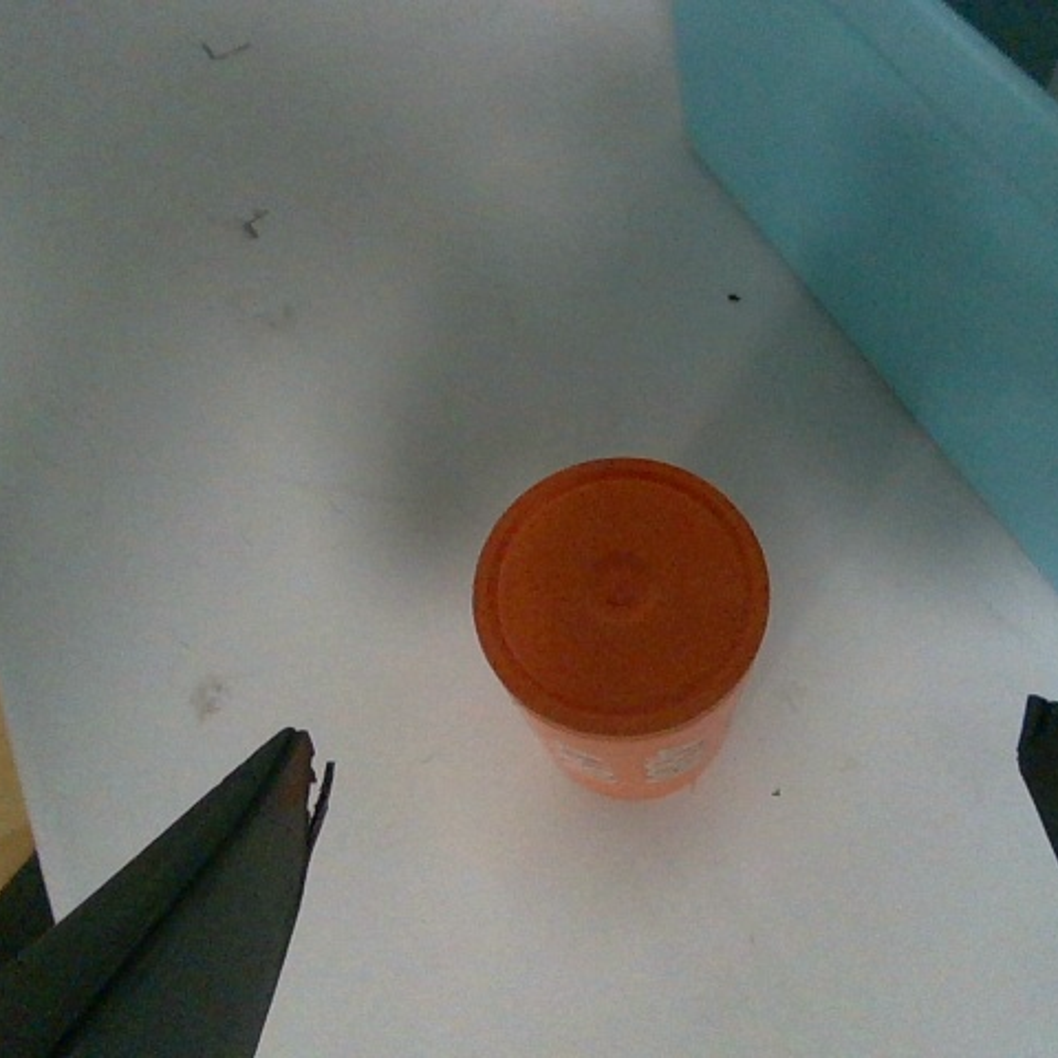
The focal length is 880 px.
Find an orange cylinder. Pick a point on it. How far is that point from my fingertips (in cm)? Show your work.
Where the fingertips would meet: pixel (629, 736), depth ≈ 10.0 cm
Orange cylinder: pixel (620, 594), depth ≈ 13.2 cm
Ahead = object depth - fingertip depth = 13.2 - 10.0 = 3.2 cm
Right of the fingertips ≈ 0.1 cm
Down from the fingertips ≈ -1.4 cm
Total distance = sqrt(ahead^2 + right^2 + down^2) = sqrt(3.2^2 + 0.1^2 + (-1.4)^2) = 3.5 cm
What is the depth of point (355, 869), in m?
0.195
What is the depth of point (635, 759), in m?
0.140
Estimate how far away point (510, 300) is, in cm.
25.5
